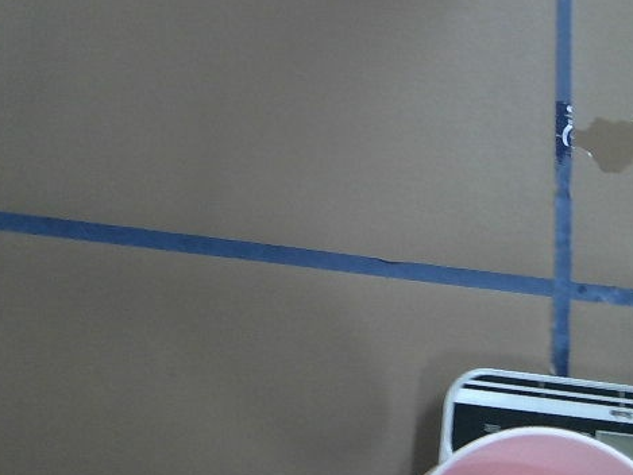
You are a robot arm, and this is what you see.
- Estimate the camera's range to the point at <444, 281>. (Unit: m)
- 0.334 metres from the camera.
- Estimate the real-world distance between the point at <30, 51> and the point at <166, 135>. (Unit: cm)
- About 8.8 centimetres apart.
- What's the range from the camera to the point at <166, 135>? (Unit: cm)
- Maybe 34.5 centimetres.
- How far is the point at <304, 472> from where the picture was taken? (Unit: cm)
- The camera is 30.5 centimetres from the point at <304, 472>.
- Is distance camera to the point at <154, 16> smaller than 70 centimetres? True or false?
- True
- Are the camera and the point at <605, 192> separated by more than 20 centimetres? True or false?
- True
